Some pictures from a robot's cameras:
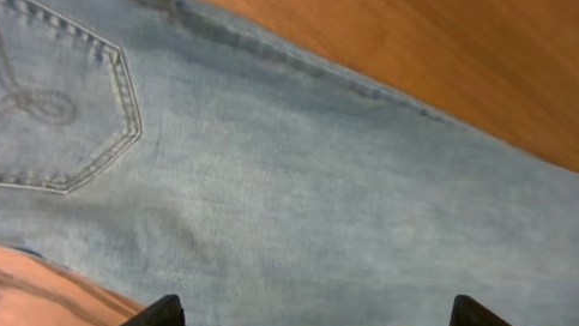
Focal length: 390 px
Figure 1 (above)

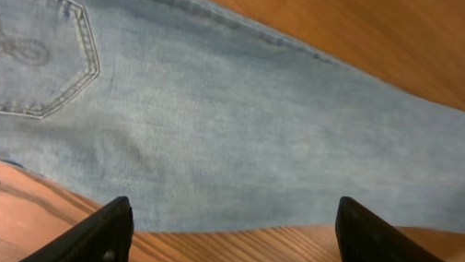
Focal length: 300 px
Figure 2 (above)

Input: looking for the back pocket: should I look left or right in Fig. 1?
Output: Left
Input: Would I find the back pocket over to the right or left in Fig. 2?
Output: Left
